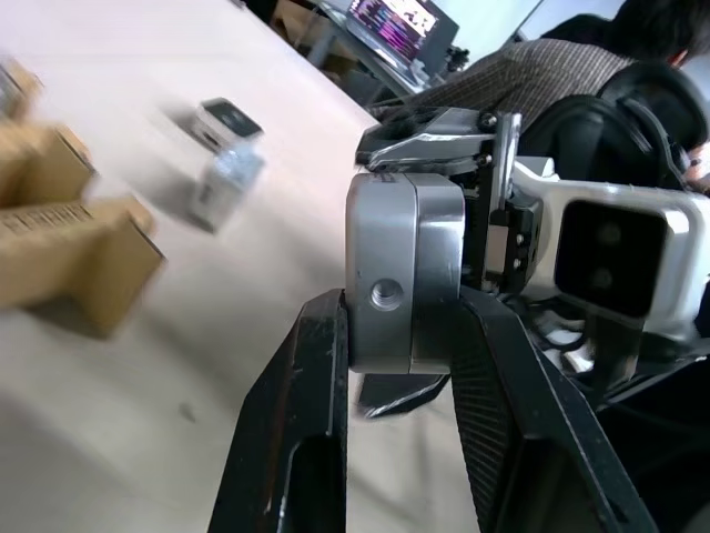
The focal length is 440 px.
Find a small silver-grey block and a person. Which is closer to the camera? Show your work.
Small silver-grey block: at (404, 277), depth ≈ 9.1 cm
Person: at (576, 67), depth ≈ 85.2 cm
Compare the depths: 9.1 < 85.2
Closer to the camera: small silver-grey block
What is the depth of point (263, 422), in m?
0.06
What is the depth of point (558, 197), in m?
0.16
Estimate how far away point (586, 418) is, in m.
0.06
